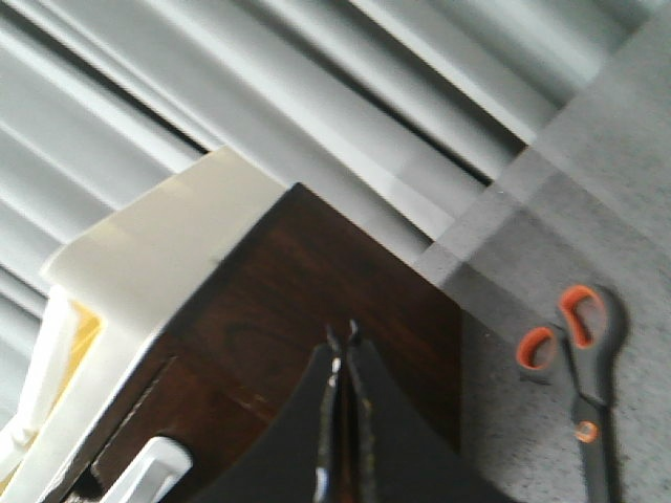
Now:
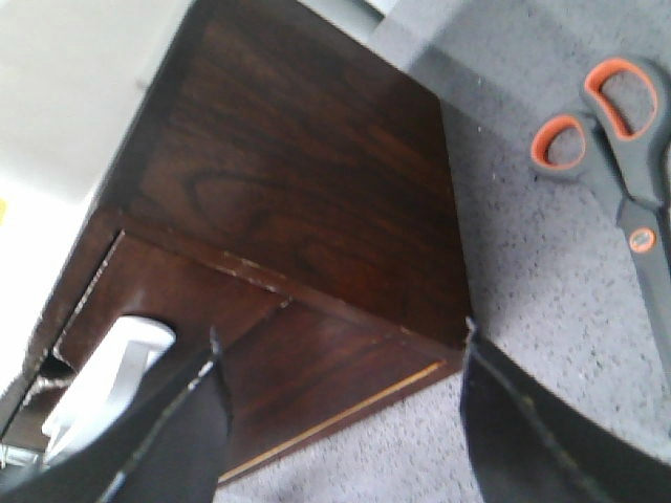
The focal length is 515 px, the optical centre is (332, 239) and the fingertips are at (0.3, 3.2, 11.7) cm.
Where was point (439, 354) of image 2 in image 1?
out of view
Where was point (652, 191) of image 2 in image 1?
[596, 391]
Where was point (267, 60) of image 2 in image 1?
[313, 257]
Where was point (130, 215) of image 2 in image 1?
[183, 344]
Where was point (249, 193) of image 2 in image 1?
[273, 347]
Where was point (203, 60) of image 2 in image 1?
[264, 251]
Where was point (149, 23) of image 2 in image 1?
[231, 223]
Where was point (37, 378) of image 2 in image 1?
[70, 494]
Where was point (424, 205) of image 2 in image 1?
[425, 388]
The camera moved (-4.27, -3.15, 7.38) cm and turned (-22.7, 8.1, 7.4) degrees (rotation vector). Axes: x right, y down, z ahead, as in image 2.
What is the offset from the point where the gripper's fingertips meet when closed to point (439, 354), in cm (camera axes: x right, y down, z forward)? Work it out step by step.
Same point in image 1: out of view, so can't triangulate
Depth by eye ≈ 28.8 cm
Right of the camera = (x − centre x) × depth ÷ focal length = (439 − 332) × 28.8 ÷ 515 = 6.0 cm
Down from the camera = (y − centre y) × depth ÷ focal length = (354 − 239) × 28.8 ÷ 515 = 6.4 cm
Offset = (right, down, depth) − fingertips = (6.0, 6.4, 28.8) − (0.3, 3.2, 11.7) = (5.7, 3.2, 17.1) cm
Would closing now pinch that exact spot? no
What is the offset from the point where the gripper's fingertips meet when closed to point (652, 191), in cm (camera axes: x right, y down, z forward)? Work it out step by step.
Same point in image 1: (596, 391)
Lens distortion: small
Corrected for the turn = (596, 391) rotated by (22.7, -8.1, -7.4) degrees = (508, 152)
Shift in x = 508 − 652 = -144 px
Pixels from centre = 508 − 332 = 176 px
Depth = (focal length × move right − pixels from centre × move ahead) ÷ shift = (515 × (-4.27) − 176 × 7.38) ÷ (-144) = (-2199.05 − 1298.88) ÷ (-144) = -3497.93 ÷ (-144) = 24.3 cm
Right of the camera ≈ 14.9 cm
Down from the camera ≈ -2.3 cm
Offset = (right, down, depth) − fingertips = (14.9, -2.3, 24.3) − (0.3, 3.2, 11.7) = (14.6, -5.5, 12.6) cm
Would closing now pinch that exact spot? no
